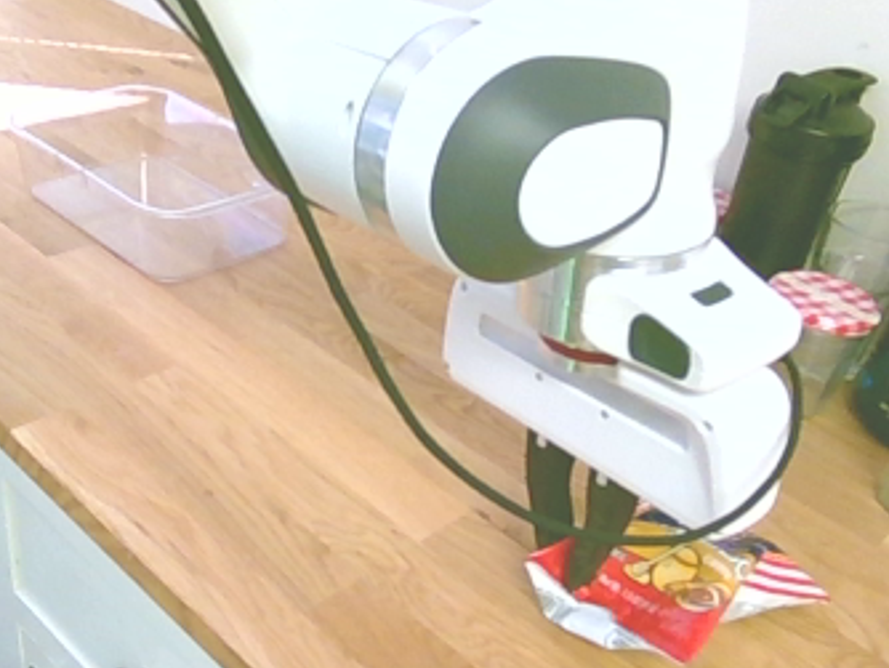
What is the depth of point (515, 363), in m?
0.545
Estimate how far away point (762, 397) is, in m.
0.443
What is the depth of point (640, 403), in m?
0.483
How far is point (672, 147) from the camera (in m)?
0.393
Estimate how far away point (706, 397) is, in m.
0.437
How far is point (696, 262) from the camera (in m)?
0.450
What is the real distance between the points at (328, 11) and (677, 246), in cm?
17.6
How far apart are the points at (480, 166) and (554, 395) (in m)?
0.196
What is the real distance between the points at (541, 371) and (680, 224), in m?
0.114
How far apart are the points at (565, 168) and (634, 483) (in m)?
0.189
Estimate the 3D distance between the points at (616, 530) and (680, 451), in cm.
7.9
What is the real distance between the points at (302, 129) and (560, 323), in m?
0.146
